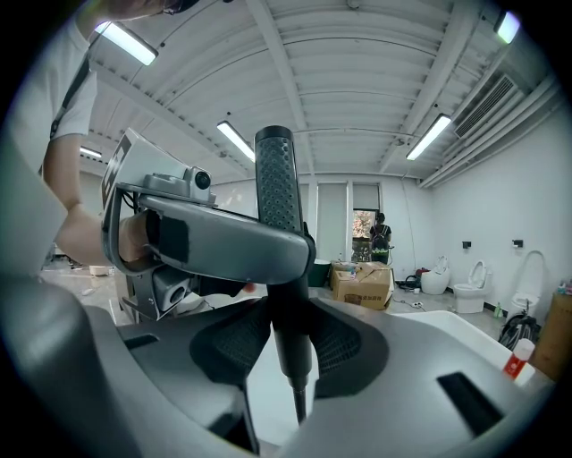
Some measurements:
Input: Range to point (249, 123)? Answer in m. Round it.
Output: 2.4m
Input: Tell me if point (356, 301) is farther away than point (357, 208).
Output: nope
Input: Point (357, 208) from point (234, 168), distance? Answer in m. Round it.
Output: 4.0m
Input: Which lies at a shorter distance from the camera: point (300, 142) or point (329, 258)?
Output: point (300, 142)
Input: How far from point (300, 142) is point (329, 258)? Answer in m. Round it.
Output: 3.2m
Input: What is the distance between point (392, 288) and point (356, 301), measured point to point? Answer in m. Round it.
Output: 0.6m
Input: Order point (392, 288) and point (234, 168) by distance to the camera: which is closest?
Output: point (392, 288)
